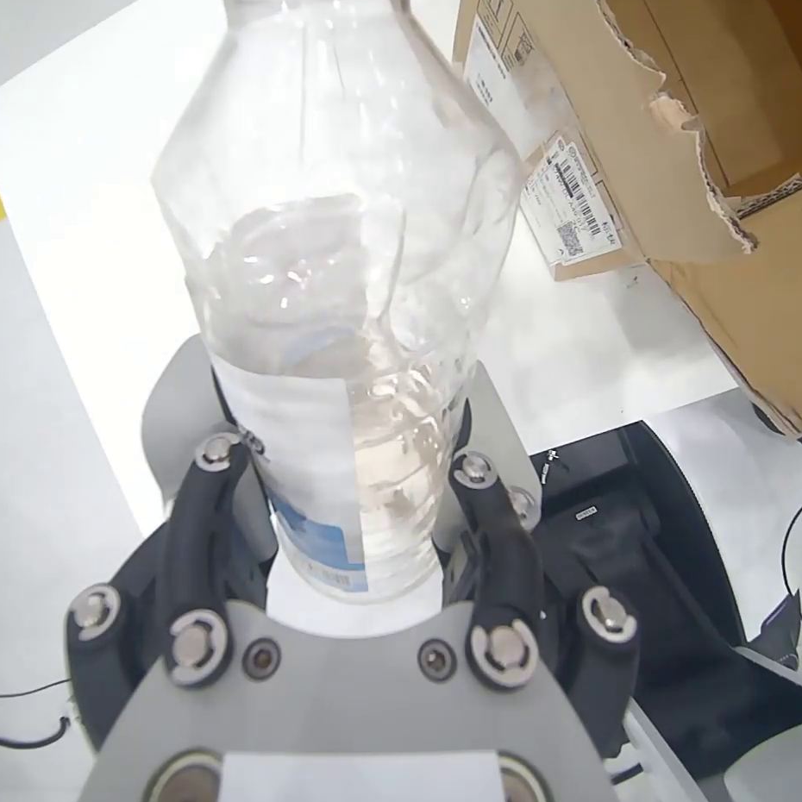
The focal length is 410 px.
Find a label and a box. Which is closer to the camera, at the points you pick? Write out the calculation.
Label: at (561, 195), depth ≈ 30.4 cm
Box: at (703, 84), depth ≈ 35.6 cm
Compare the depths: 30.4 < 35.6
Answer: label
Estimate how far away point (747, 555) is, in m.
0.665
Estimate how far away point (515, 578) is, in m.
0.070
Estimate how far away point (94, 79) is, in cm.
42.2
